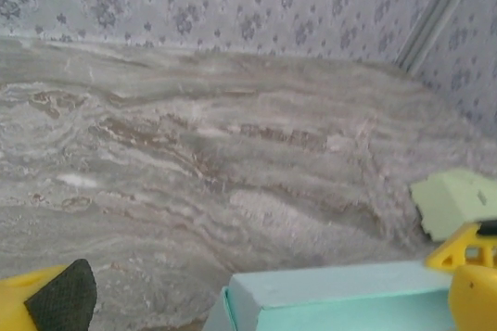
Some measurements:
(1) does the gripper's pointing line pass within 5 centimeters of the teal box at (366, 317)
(A) No
(B) Yes
Solution: (A) No
(2) Along the approach axis only, how far from the fingertips to the teal box at (366, 317)?
(A) 5.0 centimeters
(B) 2.7 centimeters
Solution: (A) 5.0 centimeters
